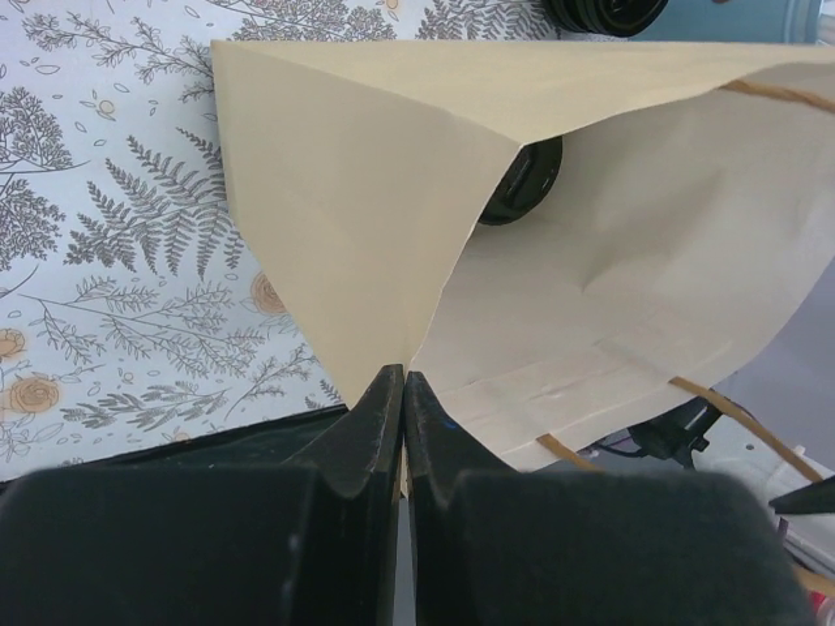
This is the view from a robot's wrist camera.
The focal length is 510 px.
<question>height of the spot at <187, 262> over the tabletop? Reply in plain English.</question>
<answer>It's 0.0 centimetres up.</answer>
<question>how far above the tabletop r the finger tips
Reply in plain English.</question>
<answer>The tips are 25.8 centimetres up.</answer>
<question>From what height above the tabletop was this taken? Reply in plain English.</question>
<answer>It's 37.3 centimetres up.</answer>
